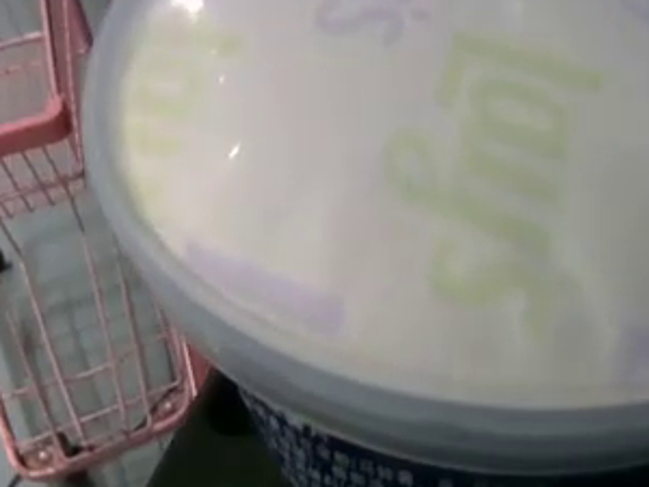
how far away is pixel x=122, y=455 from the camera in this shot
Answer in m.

1.131 m

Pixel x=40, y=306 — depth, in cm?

135.5 cm

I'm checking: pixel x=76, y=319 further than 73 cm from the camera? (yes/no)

Yes

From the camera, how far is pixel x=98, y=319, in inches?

52.5 in

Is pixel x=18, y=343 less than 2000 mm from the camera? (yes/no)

Yes

